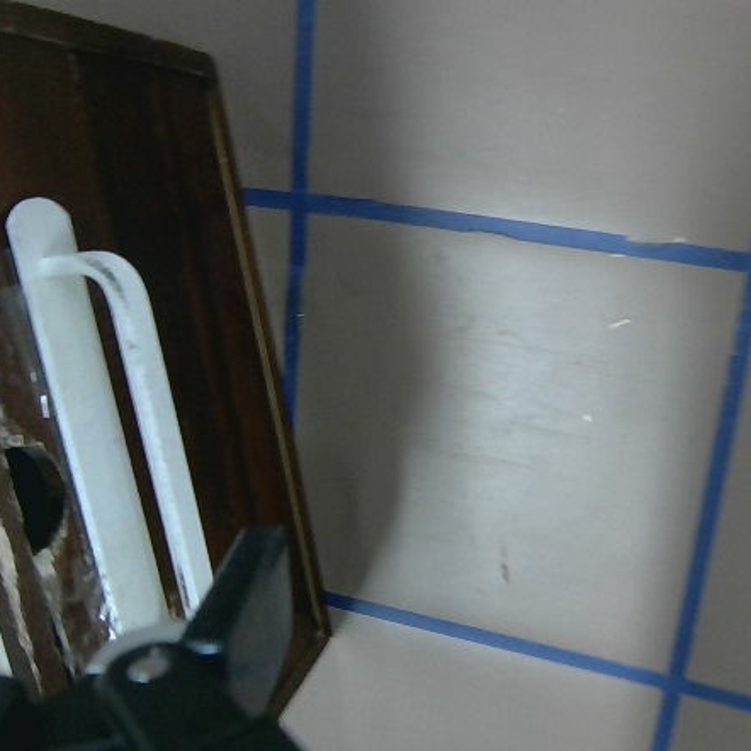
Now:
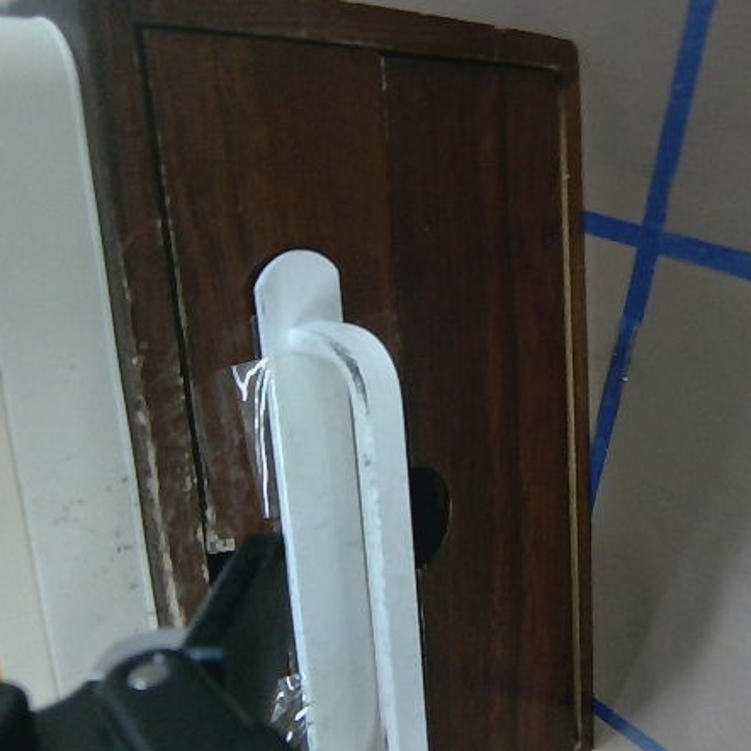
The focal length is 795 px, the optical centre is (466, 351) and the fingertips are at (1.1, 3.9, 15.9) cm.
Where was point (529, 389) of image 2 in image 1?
[227, 329]
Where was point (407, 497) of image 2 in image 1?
[165, 376]
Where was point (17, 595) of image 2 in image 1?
out of view
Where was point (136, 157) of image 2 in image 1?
out of view
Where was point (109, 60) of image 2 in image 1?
out of view
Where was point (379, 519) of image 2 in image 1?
[148, 390]
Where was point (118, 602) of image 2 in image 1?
out of view
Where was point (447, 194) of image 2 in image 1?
[138, 165]
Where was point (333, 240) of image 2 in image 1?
[59, 193]
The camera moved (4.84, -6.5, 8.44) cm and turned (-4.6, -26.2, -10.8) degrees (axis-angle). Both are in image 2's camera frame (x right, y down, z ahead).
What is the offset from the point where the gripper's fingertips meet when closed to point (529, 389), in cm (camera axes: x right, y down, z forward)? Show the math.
Match in image 1: (227, 329)
Lens distortion: small
Without the rotation = (227, 329) rotated by (4.6, 26.2, 10.8) degrees = (611, 256)
Shift in y = 256 - 389 = -133 px
Pixels from centre = 256 - 351 = -95 px
Depth = (focal length · move down - pixels from centre · move ahead) / shift = (795 · (-6.5) - (-95) · 8.44) / (-133) = (-5167.5 - (-801.8)) / (-133) = -4365.7 / (-133) = 32.8 cm
Right of the camera = (x - centre x) · depth / focal length = (529 - 466) · 32.8 / 795 = 2.6 cm
Down from the camera = (y - centre y) · depth / focal length = (389 - 351) · 32.8 / 795 = 1.6 cm
From the fingertips = (right, down, depth) - fingertips = (2.6, 1.6, 32.8) - (1.1, 3.9, 15.9) = (1.5, -2.3, 16.9) cm
Between the fingers? no
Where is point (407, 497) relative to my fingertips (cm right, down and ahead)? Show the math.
Match in image 1: (165, 376)
Lens distortion: small
Without the rotation = (165, 376) rotated by (4.6, 26.2, 10.8) degrees = (546, 292)
Shift in y = 292 - 497 = -205 px
Pixels from centre = 292 - 351 = -59 px
Depth = (focal length · move down - pixels from centre · move ahead) / shift = (795 · (-6.5) - (-59) · 8.44) / (-205) = (-5167.5 - (-497.96)) / (-205) = -4669.54 / (-205) = 22.8 cm
Right of the camera = (x - centre x) · depth / focal length = (407 - 466) · 22.8 / 795 = -1.7 cm
Down from the camera = (y - centre y) · depth / focal length = (497 - 351) · 22.8 / 795 = 4.2 cm
From the fingertips = (right, down, depth) - fingertips = (-1.7, 4.2, 22.8) - (1.1, 3.9, 15.9) = (-2.8, 0.3, 6.9) cm
Between the fingers? no
